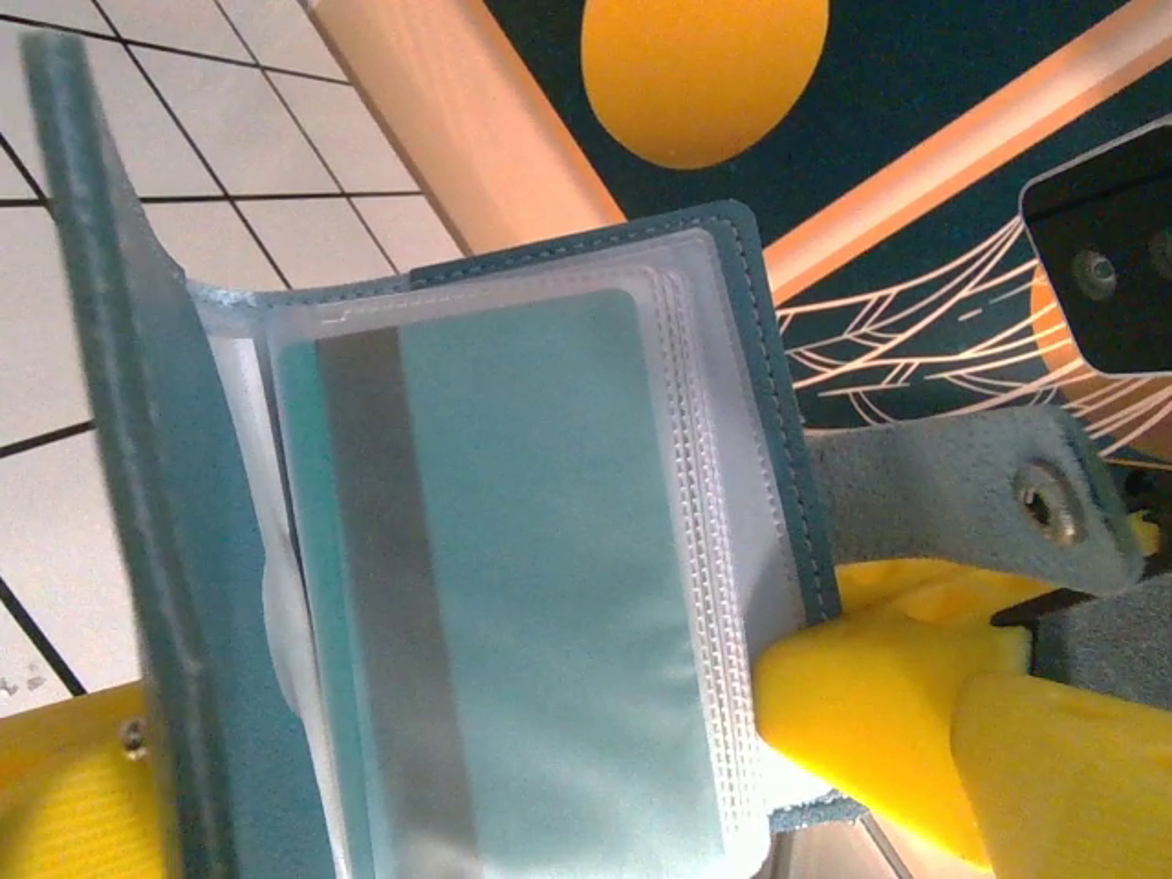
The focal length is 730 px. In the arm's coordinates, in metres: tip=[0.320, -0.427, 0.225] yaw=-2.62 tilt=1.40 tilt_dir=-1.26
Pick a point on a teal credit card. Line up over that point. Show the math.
Teal credit card: pixel (550, 586)
Where the gripper would land: (429, 776)
Error right in the image ~ -0.003 m
Error up in the image ~ 0.021 m
Image right, in the arm's axes = (cos(yaw), sin(yaw)) = (cos(-2.62), sin(-2.62)) = (-0.867, -0.498)
Image up, in the arm's axes = (-sin(yaw), cos(yaw)) = (0.498, -0.867)
Move = error right * image right + error up * image up = -0.003 * (-0.867, -0.498) + 0.021 * (0.498, -0.867) = (0.013, -0.017) m
Goal = tip + move = (0.320, -0.427) + (0.013, -0.017) = (0.333, -0.444) m
Length of the move = sqrt(0.013**2 + (-0.017)**2) = 0.021 m
Already lined up (within 0.02 m)? 0.021 >= 0.02, so no
